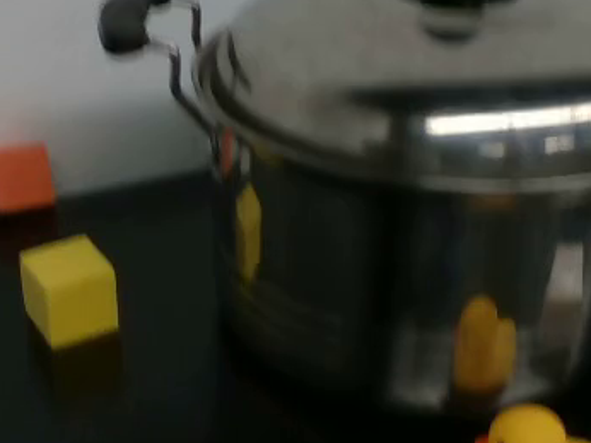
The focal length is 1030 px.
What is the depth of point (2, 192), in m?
0.622
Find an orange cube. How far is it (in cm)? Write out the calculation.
Pixel: (9, 177)
Opposite edges: (7, 148), (15, 211)
Apparent size = sqrt((15 - 7)^2 + (211 - 148)^2) = 64 px
True size: about 3.9 cm
Distance = focal length * true size / apparent size = 1030 * 3.9 / 64 = 62.8 cm
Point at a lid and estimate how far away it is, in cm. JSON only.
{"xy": [450, 65], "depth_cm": 39.9}
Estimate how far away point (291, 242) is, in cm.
44.1
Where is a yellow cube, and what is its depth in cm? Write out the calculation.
Pixel: (70, 289)
Opposite edges: (56, 243), (83, 338)
Apparent size = sqrt((83 - 56)^2 + (338 - 243)^2) = 99 px
True size: about 5.1 cm
Distance = focal length * true size / apparent size = 1030 * 5.1 / 99 = 53.1 cm
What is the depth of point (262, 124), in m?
0.416
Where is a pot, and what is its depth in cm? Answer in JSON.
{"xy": [453, 134], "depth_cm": 38.5}
